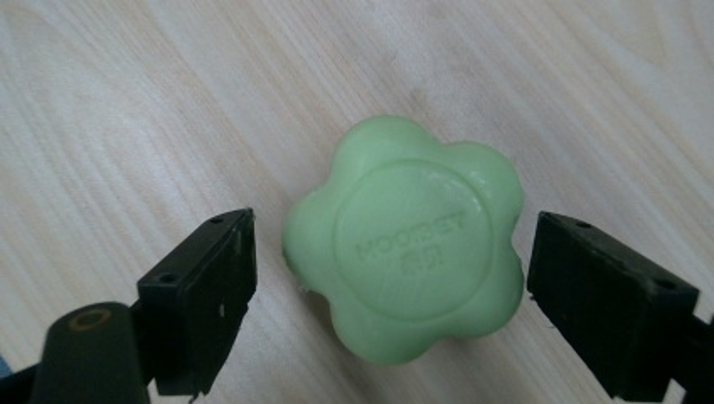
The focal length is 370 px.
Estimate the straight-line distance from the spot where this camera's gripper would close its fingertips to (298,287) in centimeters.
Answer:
3.7

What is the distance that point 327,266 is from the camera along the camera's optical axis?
0.090 meters

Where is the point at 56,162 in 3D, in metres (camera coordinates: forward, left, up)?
(0.122, 0.100, 0.013)

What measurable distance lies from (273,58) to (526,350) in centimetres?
13.2

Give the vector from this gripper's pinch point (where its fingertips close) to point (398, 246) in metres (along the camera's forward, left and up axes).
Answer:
(-0.024, -0.001, -0.004)

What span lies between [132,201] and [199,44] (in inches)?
2.26

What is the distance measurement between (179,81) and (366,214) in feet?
0.273

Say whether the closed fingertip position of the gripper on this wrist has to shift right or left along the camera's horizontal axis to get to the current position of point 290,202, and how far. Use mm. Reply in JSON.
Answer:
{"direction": "left", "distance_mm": 31}

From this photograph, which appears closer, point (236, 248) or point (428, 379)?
point (236, 248)

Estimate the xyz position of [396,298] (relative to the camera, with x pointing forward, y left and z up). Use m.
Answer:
(0.088, -0.010, -0.023)

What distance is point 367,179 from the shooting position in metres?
0.089

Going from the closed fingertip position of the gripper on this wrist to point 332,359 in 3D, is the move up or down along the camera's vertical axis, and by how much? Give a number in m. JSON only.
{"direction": "down", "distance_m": 0.047}

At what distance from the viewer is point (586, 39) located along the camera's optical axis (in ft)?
0.411

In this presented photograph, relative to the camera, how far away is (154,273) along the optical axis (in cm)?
6.4

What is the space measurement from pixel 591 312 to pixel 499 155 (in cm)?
4.1

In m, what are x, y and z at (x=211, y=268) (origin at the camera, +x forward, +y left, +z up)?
(0.070, 0.028, -0.013)

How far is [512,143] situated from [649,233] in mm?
57

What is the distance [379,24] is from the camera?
12.4 cm

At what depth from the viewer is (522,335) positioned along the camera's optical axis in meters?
0.124

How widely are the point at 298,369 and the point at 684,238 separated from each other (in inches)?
5.51

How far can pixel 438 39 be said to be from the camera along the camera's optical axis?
0.124 meters

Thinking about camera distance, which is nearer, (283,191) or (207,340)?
(207,340)

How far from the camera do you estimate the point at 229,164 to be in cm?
12.3

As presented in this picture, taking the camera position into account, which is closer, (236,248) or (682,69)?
(236,248)

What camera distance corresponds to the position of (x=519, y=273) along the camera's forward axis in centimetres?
9.2
